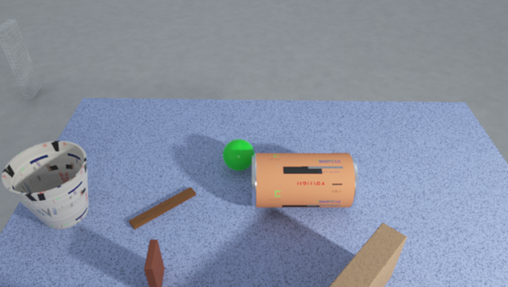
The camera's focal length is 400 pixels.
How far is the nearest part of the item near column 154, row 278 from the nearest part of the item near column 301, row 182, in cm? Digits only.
11.8
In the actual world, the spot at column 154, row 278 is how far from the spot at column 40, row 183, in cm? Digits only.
20.5
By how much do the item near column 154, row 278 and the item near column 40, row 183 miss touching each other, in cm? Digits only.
10.8
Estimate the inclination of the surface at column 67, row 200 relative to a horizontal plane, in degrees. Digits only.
78
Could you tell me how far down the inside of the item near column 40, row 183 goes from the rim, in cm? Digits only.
7.6
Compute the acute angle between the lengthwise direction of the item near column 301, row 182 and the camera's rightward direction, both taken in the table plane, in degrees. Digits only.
0
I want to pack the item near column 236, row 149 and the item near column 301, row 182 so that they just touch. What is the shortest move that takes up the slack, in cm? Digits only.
1.3
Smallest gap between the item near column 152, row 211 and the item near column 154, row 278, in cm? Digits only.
6.4
